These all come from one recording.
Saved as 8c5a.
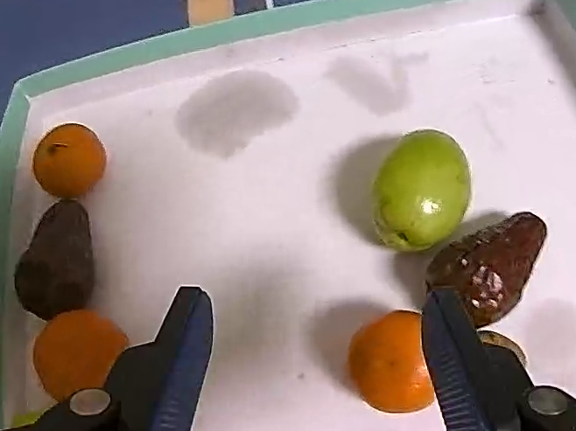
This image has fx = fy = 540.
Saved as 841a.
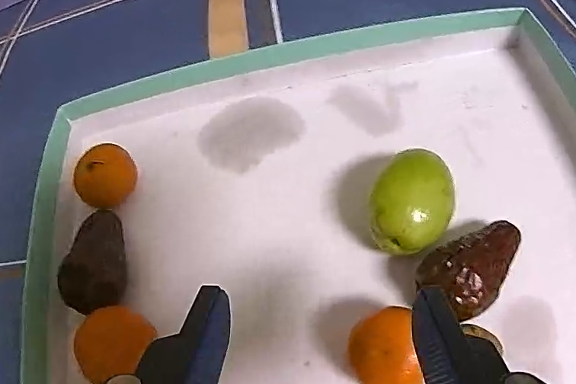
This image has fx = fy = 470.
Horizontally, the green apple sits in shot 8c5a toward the right.
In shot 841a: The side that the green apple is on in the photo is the right.
